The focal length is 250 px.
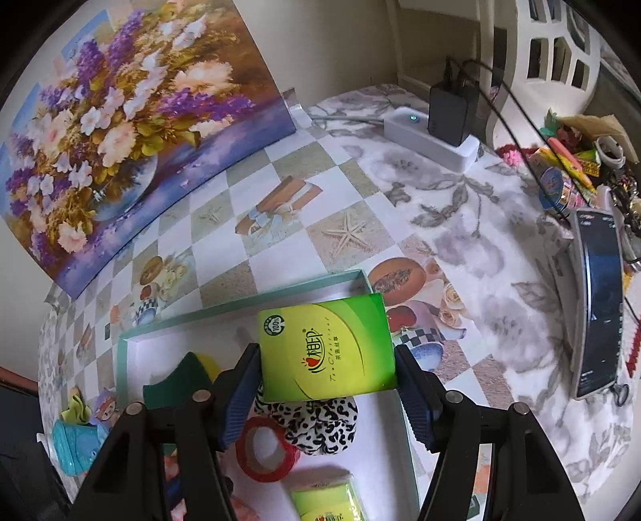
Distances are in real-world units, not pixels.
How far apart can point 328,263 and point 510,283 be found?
0.548 feet

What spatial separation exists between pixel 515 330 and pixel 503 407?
0.063 metres

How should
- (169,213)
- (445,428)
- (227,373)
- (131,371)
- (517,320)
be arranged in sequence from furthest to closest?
(169,213) > (131,371) > (517,320) > (227,373) > (445,428)

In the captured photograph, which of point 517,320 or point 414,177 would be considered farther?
point 414,177

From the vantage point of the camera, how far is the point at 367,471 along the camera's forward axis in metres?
0.143

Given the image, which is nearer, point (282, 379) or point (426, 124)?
point (282, 379)

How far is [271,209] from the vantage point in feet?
0.847

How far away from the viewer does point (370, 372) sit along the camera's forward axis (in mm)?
99

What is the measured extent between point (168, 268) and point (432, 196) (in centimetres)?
31.8

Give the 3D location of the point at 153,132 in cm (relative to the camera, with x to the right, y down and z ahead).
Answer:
(-24.0, -21.0, 23.5)

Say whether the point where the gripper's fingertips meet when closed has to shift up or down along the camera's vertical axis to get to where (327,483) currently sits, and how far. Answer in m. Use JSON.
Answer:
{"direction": "down", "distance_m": 0.106}

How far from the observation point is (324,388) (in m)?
0.099

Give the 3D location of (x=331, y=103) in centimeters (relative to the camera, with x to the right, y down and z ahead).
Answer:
(1.1, -29.7, 33.1)

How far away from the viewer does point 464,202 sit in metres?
0.210

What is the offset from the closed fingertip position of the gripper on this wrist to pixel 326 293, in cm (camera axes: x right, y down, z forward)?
(0.0, -2.8, 7.0)

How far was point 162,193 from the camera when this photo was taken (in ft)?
0.988

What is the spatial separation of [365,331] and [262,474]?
0.148 meters

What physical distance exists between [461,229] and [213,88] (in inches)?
13.67

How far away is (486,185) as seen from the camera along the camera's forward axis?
211 mm

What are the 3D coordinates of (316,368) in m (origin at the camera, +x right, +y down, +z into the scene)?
(-0.004, 0.037, 0.102)

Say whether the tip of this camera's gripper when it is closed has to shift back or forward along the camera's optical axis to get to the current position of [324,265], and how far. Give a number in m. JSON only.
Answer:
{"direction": "forward", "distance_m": 0.089}

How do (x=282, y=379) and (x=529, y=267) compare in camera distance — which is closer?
(x=282, y=379)

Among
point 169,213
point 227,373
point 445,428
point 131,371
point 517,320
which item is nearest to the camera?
point 445,428

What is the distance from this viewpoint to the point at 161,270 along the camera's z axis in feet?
0.889

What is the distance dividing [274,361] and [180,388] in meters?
0.132

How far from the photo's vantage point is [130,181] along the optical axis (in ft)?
0.864

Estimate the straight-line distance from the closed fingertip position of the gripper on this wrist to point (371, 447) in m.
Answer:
0.094
